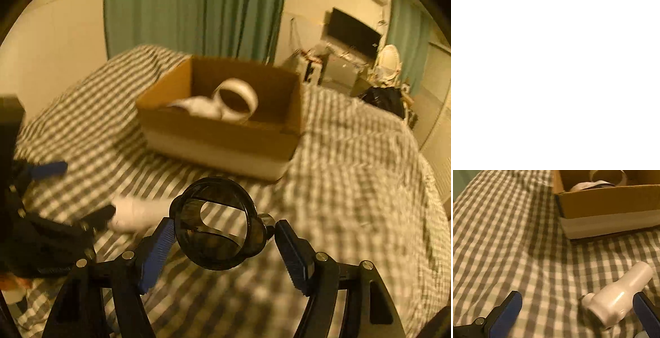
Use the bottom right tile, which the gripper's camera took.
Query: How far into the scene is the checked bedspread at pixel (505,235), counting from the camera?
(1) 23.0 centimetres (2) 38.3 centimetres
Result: 1
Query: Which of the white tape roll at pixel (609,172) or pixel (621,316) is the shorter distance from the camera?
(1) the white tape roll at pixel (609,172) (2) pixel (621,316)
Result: 2
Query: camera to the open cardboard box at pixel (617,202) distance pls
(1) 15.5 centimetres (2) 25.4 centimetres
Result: 1
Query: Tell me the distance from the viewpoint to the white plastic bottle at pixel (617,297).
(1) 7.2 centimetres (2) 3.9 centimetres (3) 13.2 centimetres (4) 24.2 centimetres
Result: 3
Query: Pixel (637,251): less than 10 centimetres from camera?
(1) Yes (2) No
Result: 2
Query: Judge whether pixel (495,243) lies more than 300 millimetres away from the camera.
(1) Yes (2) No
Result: 2
